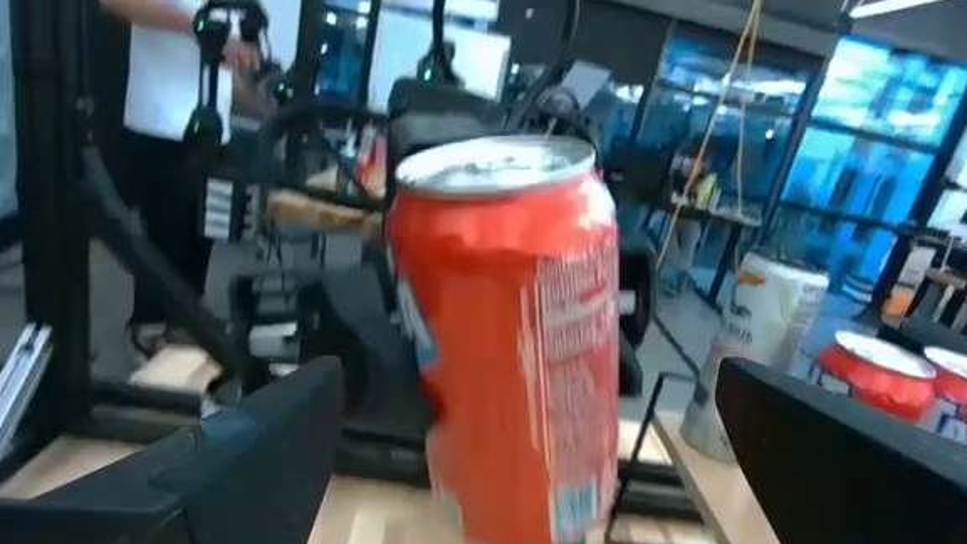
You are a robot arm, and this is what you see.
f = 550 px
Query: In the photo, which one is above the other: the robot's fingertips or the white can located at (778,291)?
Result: The white can located at (778,291)
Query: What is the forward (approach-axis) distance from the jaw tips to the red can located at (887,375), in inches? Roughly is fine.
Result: 7 inches
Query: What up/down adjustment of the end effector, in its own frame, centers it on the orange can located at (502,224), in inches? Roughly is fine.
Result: Up 1 inch
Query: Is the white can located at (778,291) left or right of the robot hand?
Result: Right
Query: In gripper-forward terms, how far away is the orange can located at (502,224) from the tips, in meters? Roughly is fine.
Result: 0.04 meters
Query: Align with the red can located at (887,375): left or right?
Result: Right
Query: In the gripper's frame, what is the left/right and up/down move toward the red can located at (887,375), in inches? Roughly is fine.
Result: Right 8 inches, down 4 inches
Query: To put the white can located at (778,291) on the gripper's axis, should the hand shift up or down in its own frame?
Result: Down
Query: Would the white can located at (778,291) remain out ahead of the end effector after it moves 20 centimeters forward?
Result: Yes
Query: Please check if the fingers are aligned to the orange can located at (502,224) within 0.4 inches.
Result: No
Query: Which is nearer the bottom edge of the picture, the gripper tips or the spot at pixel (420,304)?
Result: The gripper tips
